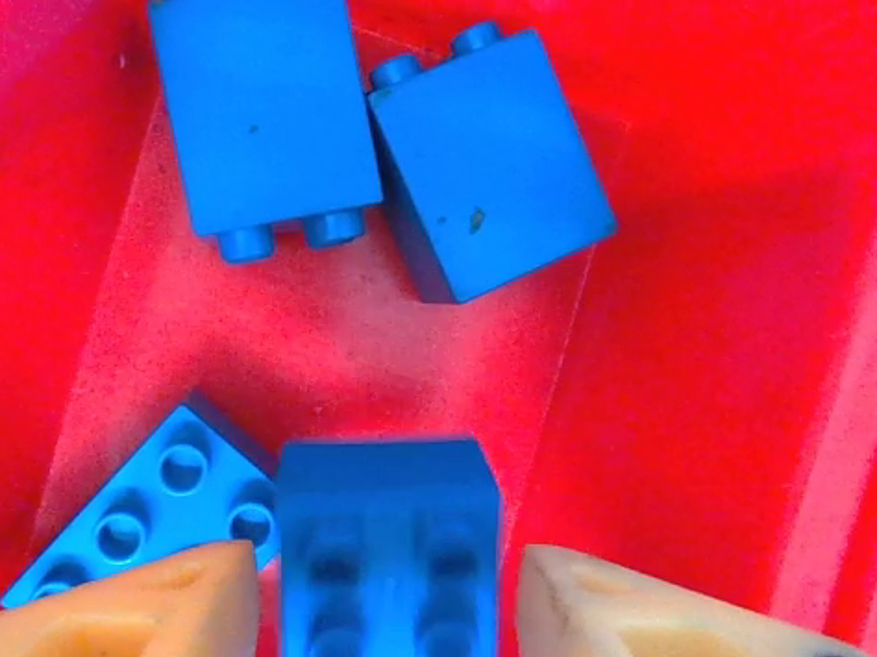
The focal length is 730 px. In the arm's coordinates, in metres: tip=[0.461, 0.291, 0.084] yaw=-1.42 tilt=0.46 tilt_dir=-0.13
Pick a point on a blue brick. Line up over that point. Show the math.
Blue brick: at (385, 504)
Spot straight below the gripper: (387, 565)
Error right in the picture ≈ 0.000 m
Error up in the picture ≈ 0.008 m
Picture right, in the arm's axes = (cos(yaw), sin(yaw)) = (cos(-1.42), sin(-1.42)) = (0.150, -0.989)
Picture up, in the arm's axes = (-sin(yaw), cos(yaw)) = (0.989, 0.150)
Move = error right * picture right + error up * picture up = 0.000 * (0.150, -0.989) + 0.008 * (0.989, 0.150) = (0.008, 0.001) m
Target = tip + move = (0.461, 0.291) + (0.008, 0.001) = (0.469, 0.292) m
Distance to move = sqrt(0.008^2 + 0.001^2) = 0.008 m
Lined up before moving (within 0.02 m)? 0.008 < 0.02, so yes
